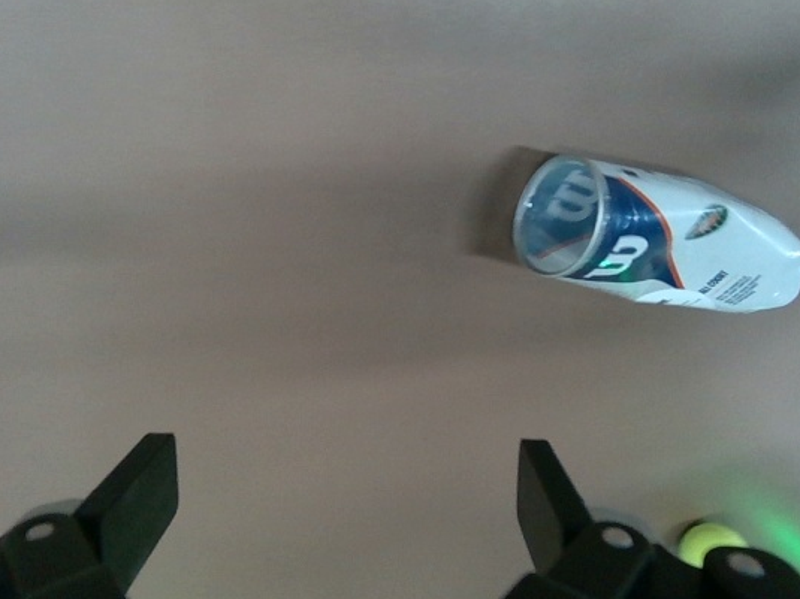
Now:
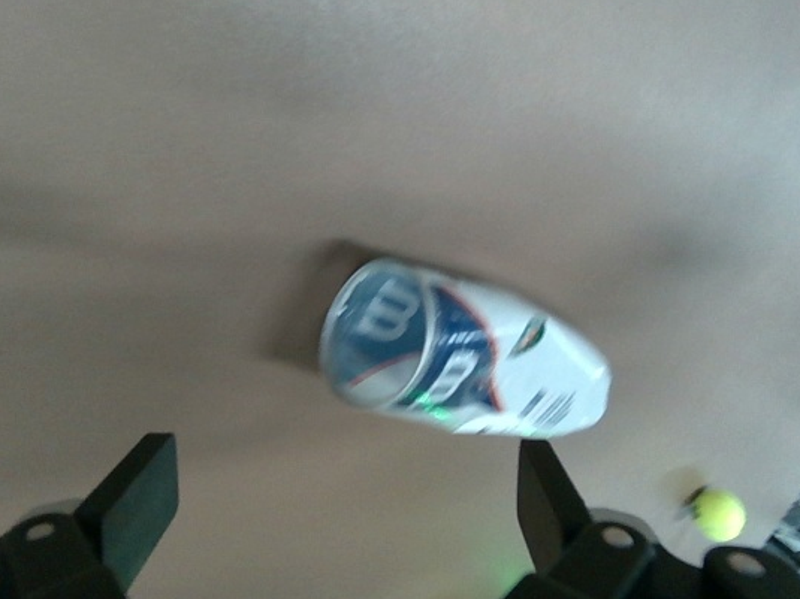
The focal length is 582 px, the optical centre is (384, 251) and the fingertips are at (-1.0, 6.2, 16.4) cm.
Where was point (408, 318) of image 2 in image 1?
[593, 202]
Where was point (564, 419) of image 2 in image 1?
[751, 295]
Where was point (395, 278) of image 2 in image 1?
[579, 169]
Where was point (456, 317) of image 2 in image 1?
[627, 201]
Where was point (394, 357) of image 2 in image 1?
[579, 235]
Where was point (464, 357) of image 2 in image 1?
[636, 236]
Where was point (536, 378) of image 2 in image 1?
[717, 259]
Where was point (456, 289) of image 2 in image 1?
[631, 177]
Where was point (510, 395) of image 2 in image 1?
[689, 272]
